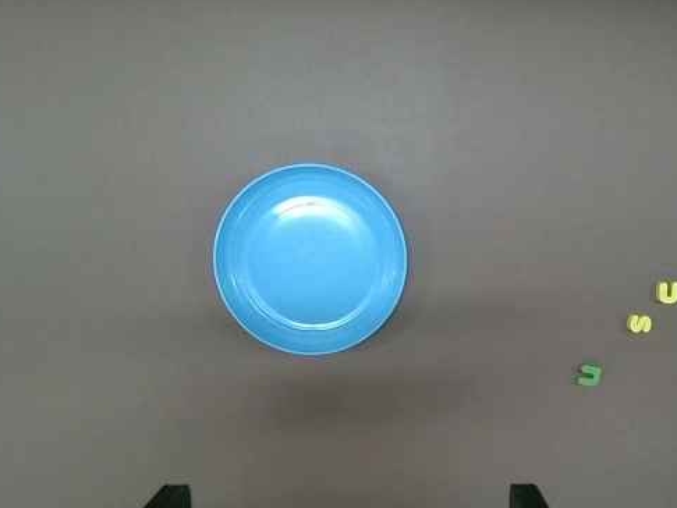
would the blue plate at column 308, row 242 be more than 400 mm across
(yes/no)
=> No
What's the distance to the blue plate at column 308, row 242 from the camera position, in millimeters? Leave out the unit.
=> 570
